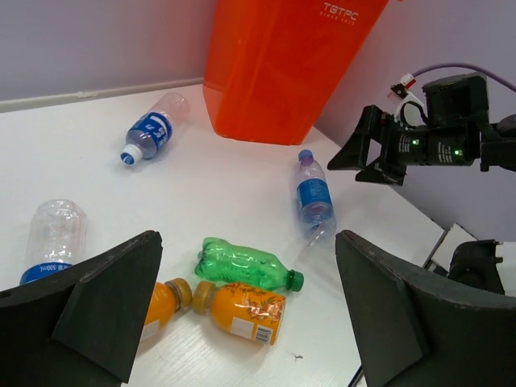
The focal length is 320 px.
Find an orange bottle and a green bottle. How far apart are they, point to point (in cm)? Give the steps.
Orange bottle: pixel (171, 297), depth ≈ 37.4 cm
Green bottle: pixel (226, 262), depth ≈ 43.9 cm
Difference in the image plane ≈ 6.6 cm
Depth difference = 43.9 - 37.4 = 6.5 cm
Total distance = sqrt(difference in the image plane^2 + depth difference^2) = sqrt(6.6^2 + 6.5^2) = 9.3 cm
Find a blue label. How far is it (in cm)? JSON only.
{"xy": [40, 270], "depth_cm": 33.2}
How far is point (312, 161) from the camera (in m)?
0.678
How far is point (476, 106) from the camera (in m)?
0.383
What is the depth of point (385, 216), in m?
0.716
